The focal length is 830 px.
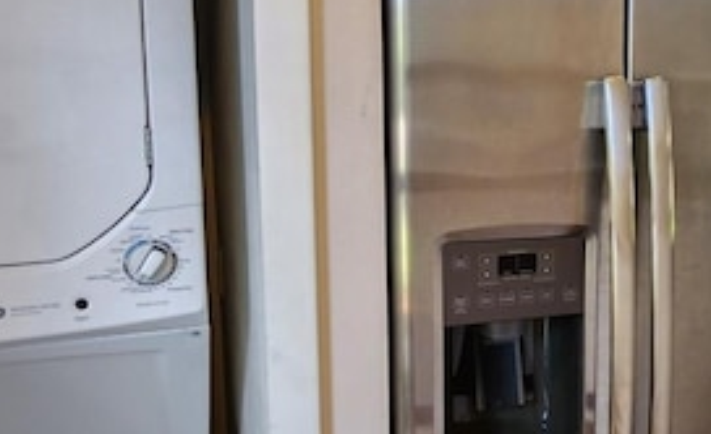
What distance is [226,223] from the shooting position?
58.1 inches

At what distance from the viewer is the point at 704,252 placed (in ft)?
3.66

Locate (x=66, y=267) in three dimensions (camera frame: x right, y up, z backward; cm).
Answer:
(-35, -7, -115)

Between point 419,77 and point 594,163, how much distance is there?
0.25 m

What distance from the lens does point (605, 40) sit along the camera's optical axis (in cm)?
105

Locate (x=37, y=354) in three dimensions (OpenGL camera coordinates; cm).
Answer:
(-43, -20, -125)

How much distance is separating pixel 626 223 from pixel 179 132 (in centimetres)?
61

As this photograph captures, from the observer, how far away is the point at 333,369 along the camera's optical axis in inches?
39.3

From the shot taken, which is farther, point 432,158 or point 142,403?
point 142,403

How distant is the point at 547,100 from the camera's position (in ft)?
3.37

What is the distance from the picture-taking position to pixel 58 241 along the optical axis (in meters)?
1.15

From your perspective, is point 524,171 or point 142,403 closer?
point 524,171

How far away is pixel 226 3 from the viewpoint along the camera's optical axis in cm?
128

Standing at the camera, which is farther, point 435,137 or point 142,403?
point 142,403

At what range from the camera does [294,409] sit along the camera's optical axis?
0.99 metres

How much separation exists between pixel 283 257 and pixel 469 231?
0.73 ft

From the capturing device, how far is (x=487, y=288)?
3.41ft

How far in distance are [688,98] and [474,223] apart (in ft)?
1.18

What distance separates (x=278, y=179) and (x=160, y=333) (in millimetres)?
422

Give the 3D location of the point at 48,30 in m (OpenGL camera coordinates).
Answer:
(-0.36, 0.22, -1.15)

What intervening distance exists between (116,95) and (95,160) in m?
0.09
